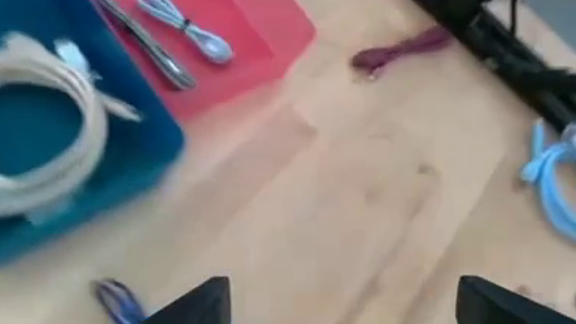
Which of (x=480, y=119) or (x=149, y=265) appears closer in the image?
(x=149, y=265)

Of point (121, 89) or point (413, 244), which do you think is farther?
point (413, 244)

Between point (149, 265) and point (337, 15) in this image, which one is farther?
point (337, 15)

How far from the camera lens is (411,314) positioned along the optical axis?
0.47 metres

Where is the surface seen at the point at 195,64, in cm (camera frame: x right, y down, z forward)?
(-9.5, -10.0, 51.3)

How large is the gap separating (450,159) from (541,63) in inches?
9.40

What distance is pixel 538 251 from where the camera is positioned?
0.56m

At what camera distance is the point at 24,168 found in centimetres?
40.5

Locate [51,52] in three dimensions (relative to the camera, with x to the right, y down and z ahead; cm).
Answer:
(-22.0, -10.1, 46.1)

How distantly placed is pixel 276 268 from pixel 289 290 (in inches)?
0.95

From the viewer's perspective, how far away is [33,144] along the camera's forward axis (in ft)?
1.37

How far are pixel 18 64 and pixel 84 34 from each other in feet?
0.22

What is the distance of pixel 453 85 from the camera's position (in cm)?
63.9

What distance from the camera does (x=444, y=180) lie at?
55.9cm

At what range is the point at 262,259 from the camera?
44.2 centimetres

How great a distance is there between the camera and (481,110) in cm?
63.6

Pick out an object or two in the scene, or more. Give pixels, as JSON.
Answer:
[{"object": "dark red cable", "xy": [402, 51]}]

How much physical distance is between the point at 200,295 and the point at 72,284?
332mm
